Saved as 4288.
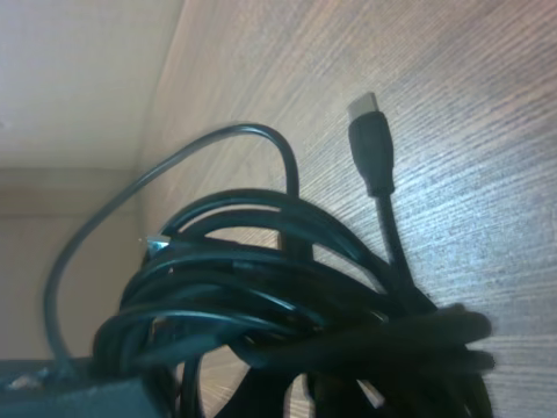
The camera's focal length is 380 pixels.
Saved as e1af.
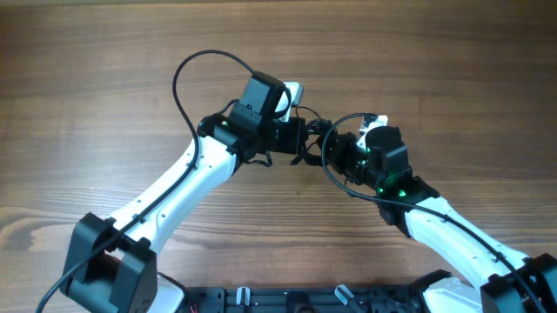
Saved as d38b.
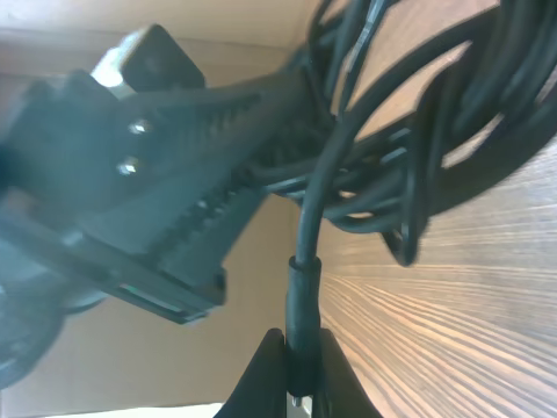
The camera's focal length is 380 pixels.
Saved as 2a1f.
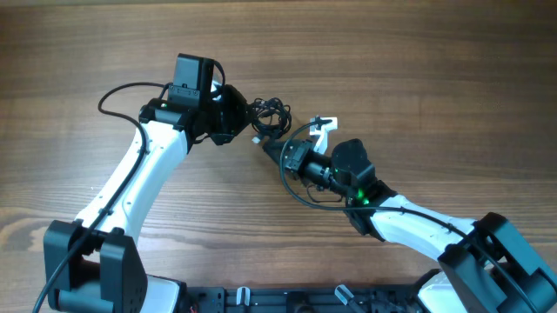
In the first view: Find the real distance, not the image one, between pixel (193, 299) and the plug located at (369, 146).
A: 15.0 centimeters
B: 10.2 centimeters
A
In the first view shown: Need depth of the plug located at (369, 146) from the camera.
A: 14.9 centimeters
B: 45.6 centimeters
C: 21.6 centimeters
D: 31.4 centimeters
C
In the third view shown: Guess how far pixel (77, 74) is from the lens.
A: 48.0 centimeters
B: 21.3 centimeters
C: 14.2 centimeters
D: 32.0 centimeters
C
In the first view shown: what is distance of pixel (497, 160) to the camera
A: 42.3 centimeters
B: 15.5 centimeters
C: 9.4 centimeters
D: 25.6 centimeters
B
